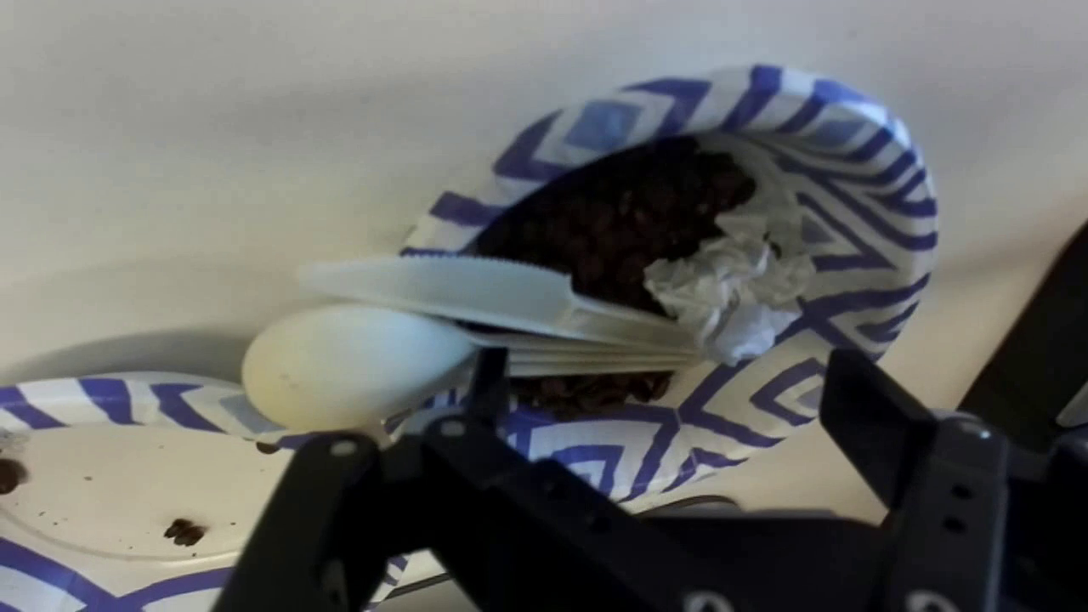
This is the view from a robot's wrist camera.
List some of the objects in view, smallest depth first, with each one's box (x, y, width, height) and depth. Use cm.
- white plastic spoon: [242, 303, 448, 128], 13.5 cm
- white plastic knife: [299, 256, 396, 97], 13.6 cm
- blue patterned paper bowl: [402, 65, 535, 435], 14.1 cm
- crumpled white paper: [644, 202, 171, 164], 16.7 cm
- coffee bean: [0, 459, 26, 36], 18.2 cm
- blue patterned paper plate: [0, 372, 307, 240], 20.3 cm
- coffee bean: [173, 525, 33, 22], 21.9 cm

